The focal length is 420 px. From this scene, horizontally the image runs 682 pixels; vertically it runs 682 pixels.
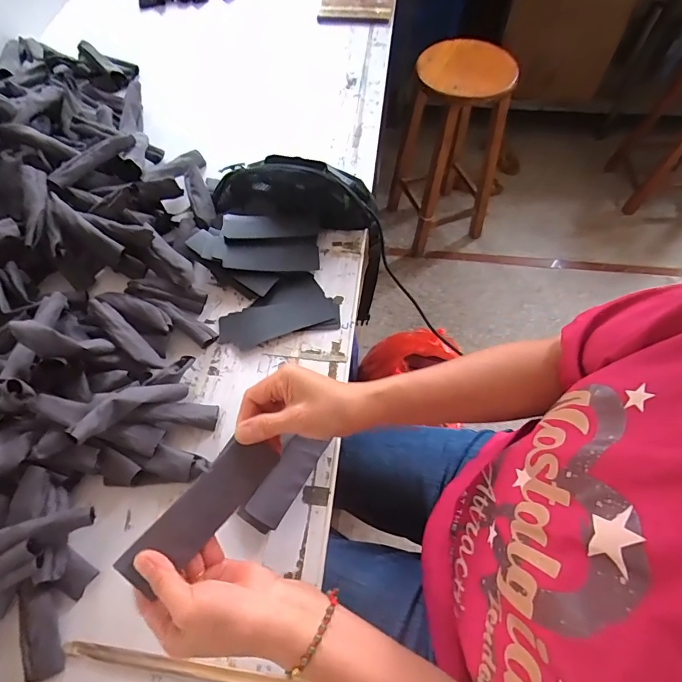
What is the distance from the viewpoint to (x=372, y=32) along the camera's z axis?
1.02 metres

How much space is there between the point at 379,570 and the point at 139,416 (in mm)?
370

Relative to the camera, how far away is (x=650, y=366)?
288mm

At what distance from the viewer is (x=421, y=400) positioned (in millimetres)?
412

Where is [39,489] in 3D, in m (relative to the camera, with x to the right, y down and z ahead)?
(-0.351, 0.173, 0.493)

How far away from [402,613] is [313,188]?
0.60m

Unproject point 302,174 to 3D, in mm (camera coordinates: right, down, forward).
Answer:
(-59, -259, 657)

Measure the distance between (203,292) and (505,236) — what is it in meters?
1.41

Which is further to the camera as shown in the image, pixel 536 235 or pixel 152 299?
pixel 536 235

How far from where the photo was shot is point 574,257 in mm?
1694

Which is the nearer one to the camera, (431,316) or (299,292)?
(299,292)

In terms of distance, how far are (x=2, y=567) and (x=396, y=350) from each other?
903 mm

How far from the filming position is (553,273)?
1610 mm

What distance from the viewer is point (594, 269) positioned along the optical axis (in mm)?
1623

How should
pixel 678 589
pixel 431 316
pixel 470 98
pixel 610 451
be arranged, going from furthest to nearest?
pixel 431 316, pixel 470 98, pixel 610 451, pixel 678 589

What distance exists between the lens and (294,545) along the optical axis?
503 mm

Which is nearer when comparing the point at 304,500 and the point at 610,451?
the point at 610,451

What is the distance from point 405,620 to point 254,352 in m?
0.40

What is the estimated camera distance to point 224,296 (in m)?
0.68

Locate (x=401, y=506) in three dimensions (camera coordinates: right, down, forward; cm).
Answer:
(8.7, 23.7, 60.6)

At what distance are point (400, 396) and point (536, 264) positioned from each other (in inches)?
58.30

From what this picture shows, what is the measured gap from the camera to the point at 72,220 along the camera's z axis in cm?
63.8

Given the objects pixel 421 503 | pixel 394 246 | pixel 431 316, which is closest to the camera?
pixel 421 503
